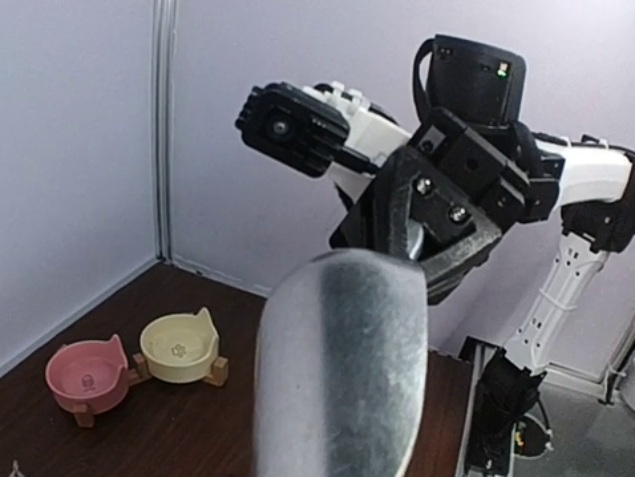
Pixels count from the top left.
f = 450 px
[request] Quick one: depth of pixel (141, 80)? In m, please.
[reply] 0.814
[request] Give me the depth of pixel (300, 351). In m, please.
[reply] 0.104
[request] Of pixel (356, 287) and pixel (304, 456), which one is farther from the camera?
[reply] pixel (356, 287)
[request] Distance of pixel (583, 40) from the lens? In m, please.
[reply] 0.571
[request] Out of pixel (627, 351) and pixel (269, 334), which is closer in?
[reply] pixel (269, 334)
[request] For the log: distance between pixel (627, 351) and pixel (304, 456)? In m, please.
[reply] 0.880
